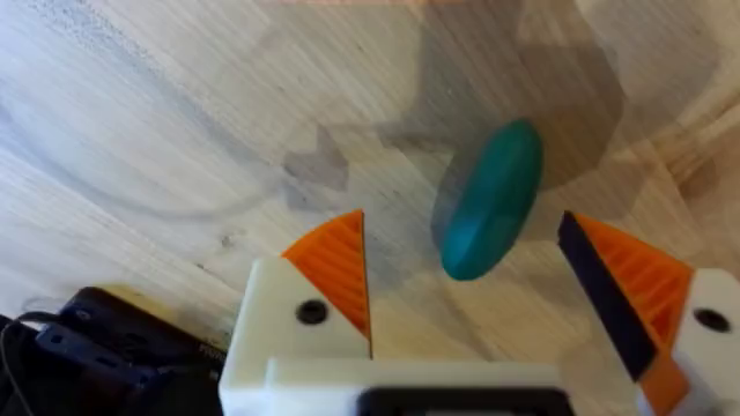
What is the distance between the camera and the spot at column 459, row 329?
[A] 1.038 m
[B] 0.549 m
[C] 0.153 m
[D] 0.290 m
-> D
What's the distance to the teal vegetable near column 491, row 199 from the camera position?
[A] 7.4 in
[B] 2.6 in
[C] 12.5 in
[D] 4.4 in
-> A
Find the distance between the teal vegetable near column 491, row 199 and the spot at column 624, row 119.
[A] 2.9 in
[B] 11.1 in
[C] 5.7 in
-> A
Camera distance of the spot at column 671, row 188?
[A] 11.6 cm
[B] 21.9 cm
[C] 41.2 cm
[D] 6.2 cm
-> B
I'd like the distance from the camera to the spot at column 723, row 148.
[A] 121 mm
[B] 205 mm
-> B
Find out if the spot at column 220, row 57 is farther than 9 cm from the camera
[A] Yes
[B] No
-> A
